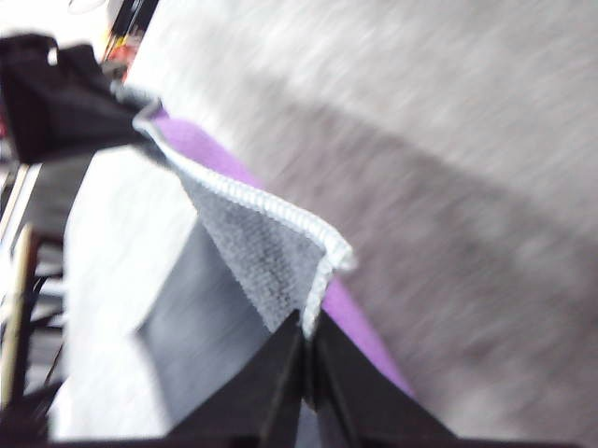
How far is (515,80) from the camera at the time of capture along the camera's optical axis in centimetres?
14.5

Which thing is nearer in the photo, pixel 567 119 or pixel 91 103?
pixel 567 119

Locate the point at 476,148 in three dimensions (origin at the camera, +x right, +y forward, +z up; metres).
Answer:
(0.060, 0.150, 0.026)

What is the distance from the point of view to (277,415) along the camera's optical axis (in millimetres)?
74

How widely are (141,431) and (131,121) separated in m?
0.21

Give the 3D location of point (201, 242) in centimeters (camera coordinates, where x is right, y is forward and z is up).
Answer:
(-7.3, 29.0, -1.3)

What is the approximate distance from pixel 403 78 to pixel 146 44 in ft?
1.81

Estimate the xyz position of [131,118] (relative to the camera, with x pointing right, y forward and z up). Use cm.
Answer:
(-9.7, 23.5, 5.8)

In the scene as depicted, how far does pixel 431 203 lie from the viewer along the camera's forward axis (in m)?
0.16

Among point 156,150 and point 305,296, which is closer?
point 305,296

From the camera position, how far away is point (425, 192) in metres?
0.16

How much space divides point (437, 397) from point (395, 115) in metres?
0.11

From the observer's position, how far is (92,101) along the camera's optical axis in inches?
9.08

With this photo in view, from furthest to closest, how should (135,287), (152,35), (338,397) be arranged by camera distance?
(152,35), (135,287), (338,397)

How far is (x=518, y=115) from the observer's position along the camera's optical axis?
0.14 metres

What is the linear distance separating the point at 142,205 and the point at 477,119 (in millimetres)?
360

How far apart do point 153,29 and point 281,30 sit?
404 mm

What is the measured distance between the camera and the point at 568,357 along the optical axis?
0.11m

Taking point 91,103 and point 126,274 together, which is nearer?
point 91,103

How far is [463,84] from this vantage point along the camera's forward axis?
0.530ft

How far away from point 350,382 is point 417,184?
10.1 cm

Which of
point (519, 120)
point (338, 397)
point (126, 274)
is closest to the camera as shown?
point (338, 397)

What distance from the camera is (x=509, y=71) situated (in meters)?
0.15
